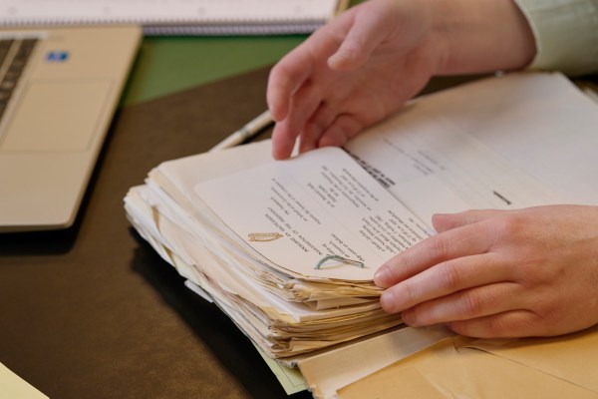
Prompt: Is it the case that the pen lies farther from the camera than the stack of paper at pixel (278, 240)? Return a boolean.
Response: true

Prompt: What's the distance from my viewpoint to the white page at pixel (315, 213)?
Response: 80.8cm

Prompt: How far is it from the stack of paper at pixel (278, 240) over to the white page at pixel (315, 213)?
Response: 4.4cm

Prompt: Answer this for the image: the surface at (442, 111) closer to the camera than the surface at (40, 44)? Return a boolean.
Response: true

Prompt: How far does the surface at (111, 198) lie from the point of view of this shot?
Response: 92.7cm

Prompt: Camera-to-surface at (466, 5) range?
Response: 97.7cm

